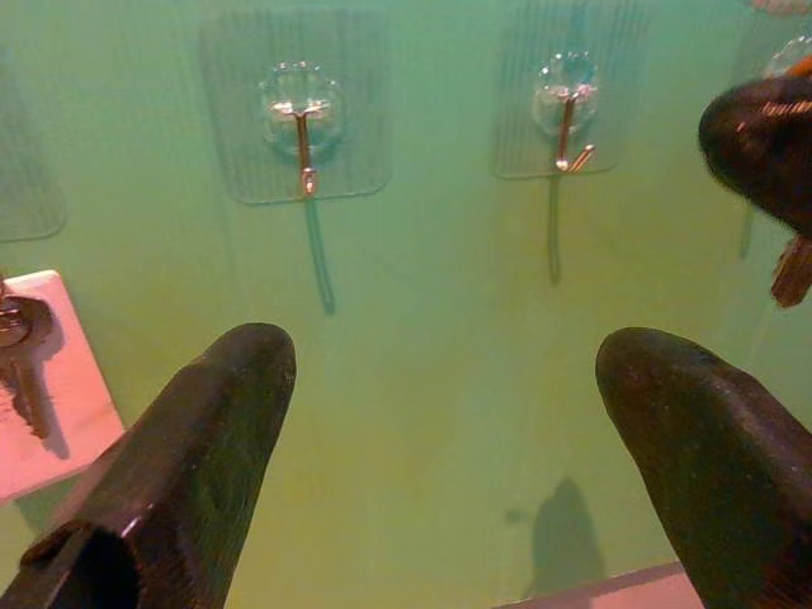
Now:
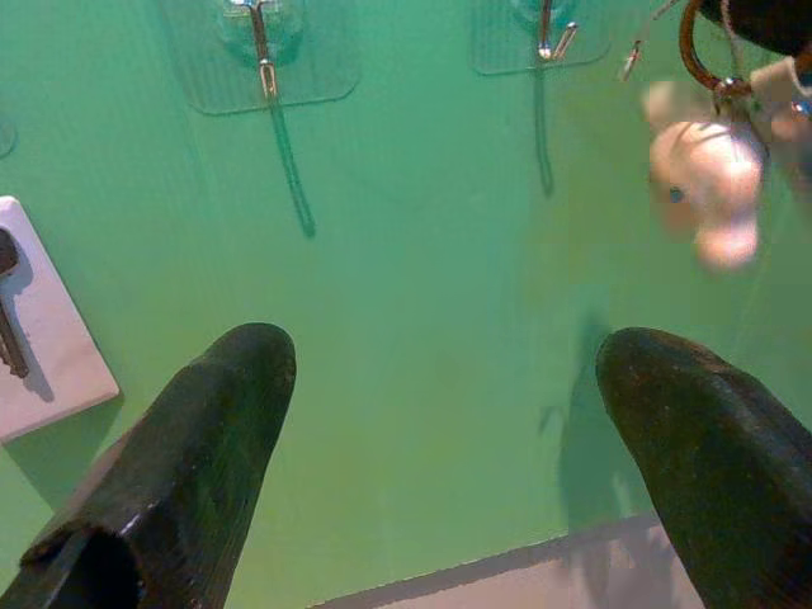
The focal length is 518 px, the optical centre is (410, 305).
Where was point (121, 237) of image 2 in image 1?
[151, 309]
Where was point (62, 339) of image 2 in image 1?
[85, 402]
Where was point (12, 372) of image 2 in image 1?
[33, 432]
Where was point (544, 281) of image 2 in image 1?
[546, 361]
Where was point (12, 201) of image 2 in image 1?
[53, 274]
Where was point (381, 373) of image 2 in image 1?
[384, 439]
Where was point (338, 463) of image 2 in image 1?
[334, 521]
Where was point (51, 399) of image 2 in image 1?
[66, 457]
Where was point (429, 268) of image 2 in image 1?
[439, 346]
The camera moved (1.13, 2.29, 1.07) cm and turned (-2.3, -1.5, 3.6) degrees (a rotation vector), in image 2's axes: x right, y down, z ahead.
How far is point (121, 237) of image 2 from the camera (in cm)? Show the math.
In image 1: (151, 309)
Lens distortion: small
Corrected for the turn = (151, 309) rotated by (2.3, 1.5, -3.6) degrees = (168, 304)
Parallax in y = 304 − 237 = 67 px
Pixels from centre = 304 − 305 = -1 px
Depth = (focal length × move down − pixels from centre × move ahead) ÷ parallax = (518 × 2.29 − (-1) × 1.07) ÷ 67 = (1186.22 − (-1.07)) ÷ 67 = 1187.29 ÷ 67 = 17.7 cm
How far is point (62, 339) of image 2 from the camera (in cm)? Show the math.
In image 1: (85, 402)
Lens distortion: small
Corrected for the turn = (85, 402) rotated by (2.3, 1.5, -3.6) degrees = (112, 399)
Parallax in y = 399 − 339 = 60 px
Pixels from centre = 399 − 305 = 94 px
Depth = (focal length × move down − pixels from centre × move ahead) ÷ parallax = (518 × 2.29 − 94 × 1.07) ÷ 60 = (1186.22 − 100.58) ÷ 60 = 1085.64 ÷ 60 = 18.1 cm
